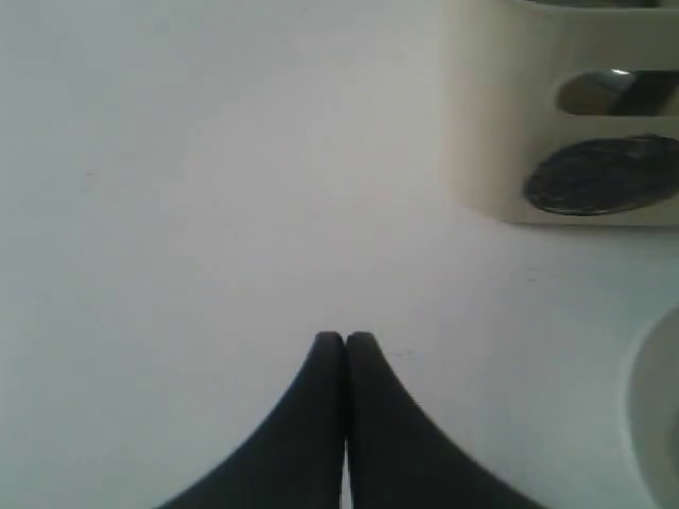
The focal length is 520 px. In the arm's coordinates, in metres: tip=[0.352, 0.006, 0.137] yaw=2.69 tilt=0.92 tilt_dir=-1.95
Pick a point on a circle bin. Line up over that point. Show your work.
Circle bin: at (562, 118)
Spot straight below the gripper: (368, 460)
Error right in the picture ≈ 0.080 m
Error up in the picture ≈ 0.107 m
Picture right, in the arm's axes = (cos(yaw), sin(yaw)) = (cos(2.69), sin(2.69)) = (-0.900, 0.436)
Picture up, in the arm's axes = (-sin(yaw), cos(yaw)) = (-0.436, -0.900)
Move = error right × picture right + error up × picture up = 0.080 × (-0.900, 0.436) + 0.107 × (-0.436, -0.900) = (-0.119, -0.061) m
Target = tip + move = (0.352, 0.006) + (-0.119, -0.061) = (0.233, -0.055) m
Distance to move = √((-0.119)² + (-0.061)²) = 0.134 m
Lined up to begin with (within 0.02 m)? 0.134 ≥ 0.02, so no
